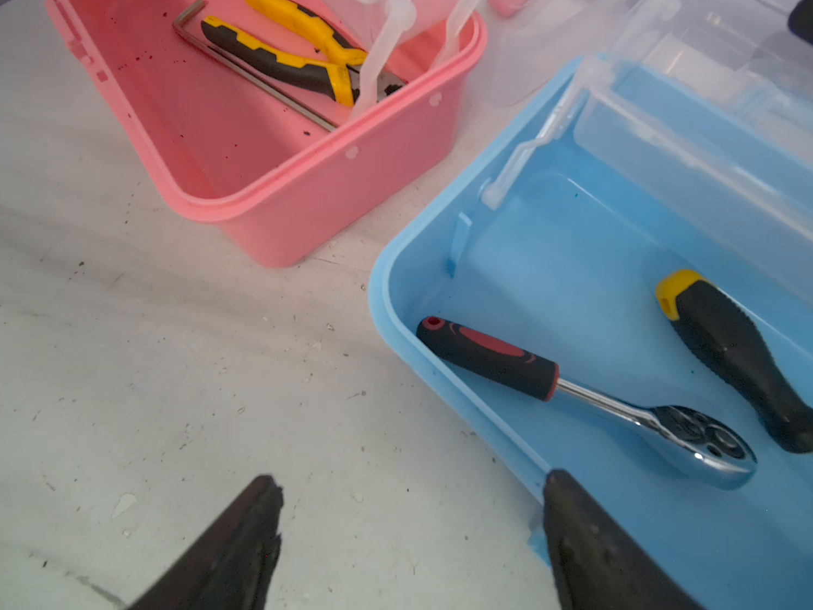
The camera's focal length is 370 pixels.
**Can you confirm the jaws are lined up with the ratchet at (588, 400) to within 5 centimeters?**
no

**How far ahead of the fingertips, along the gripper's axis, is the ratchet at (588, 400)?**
0.071 meters

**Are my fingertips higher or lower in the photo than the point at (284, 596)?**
higher

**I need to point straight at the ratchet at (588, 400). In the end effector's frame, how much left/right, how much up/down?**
right by 0.084 meters and down by 0.035 meters

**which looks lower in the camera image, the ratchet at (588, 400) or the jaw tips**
the jaw tips

